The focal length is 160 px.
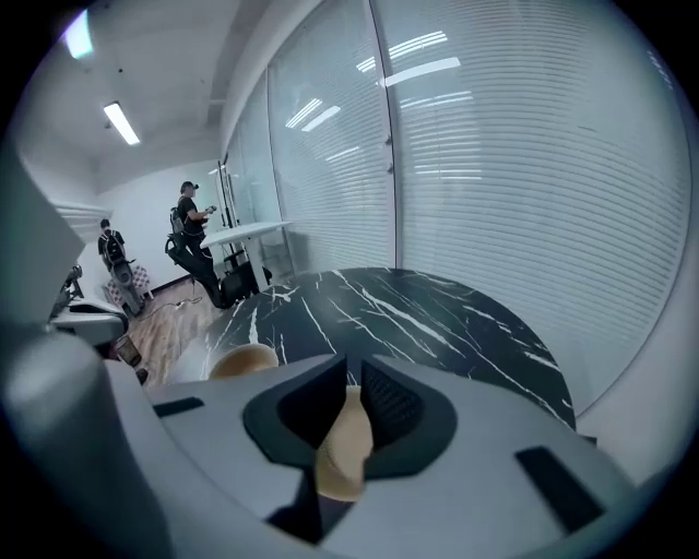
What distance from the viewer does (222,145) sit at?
2.39m

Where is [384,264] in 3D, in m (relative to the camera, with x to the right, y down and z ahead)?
(0.147, -0.040, 0.743)

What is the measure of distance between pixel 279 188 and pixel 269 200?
0.971 feet

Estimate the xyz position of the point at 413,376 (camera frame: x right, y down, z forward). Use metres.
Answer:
(0.031, 0.053, 0.074)

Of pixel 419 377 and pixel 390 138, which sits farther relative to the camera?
pixel 390 138

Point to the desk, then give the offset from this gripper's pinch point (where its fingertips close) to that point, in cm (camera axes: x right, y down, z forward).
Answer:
(247, 233), offset (-66.8, -31.1, 82.6)

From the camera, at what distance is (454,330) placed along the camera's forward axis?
29.8cm

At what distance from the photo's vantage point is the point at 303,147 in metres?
0.84

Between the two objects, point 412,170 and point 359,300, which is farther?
point 412,170

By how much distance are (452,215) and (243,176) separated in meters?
2.53

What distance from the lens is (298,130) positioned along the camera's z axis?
31.80 inches

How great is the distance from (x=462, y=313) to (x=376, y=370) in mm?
350

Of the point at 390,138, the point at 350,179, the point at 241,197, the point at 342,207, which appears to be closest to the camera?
the point at 390,138

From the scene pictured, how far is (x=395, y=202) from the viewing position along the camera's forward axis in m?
0.59

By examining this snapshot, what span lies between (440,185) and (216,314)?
7.249ft

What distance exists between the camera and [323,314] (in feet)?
1.28

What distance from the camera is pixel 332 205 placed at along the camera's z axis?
847 millimetres

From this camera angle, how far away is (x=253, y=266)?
103.7 cm
